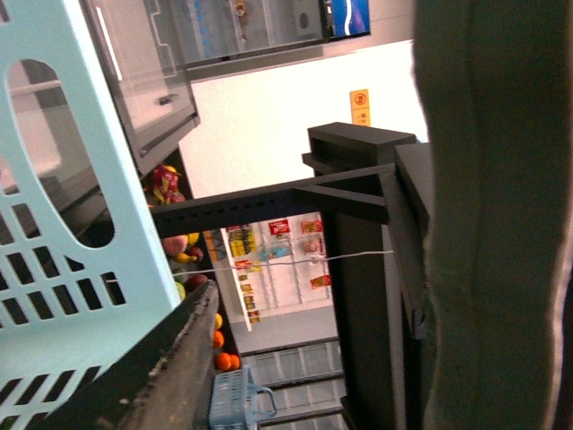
Compute the depth of the spot at pixel (141,279) in camera coordinates. (in cm) Number only.
23.3
Which one is more distant from the lens: the spot at pixel (141,362) or the spot at pixel (58,306)?
spot at pixel (58,306)
Measured from the camera, is the spot at pixel (508,133) farther than the spot at pixel (152,296)?
No
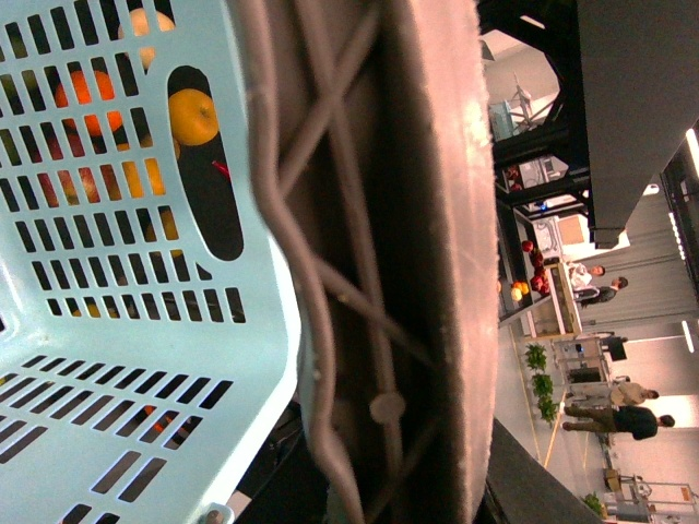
Compute the depth of the spot at pixel (26,337) in camera coordinates. (in cm) Number only.
30.0
Which one is more distant from the lens: the spot at pixel (182,503) or the spot at pixel (178,200)?
spot at pixel (178,200)
Measured from the camera, is the spot at pixel (274,478) farther than the spot at pixel (63,274)?
No
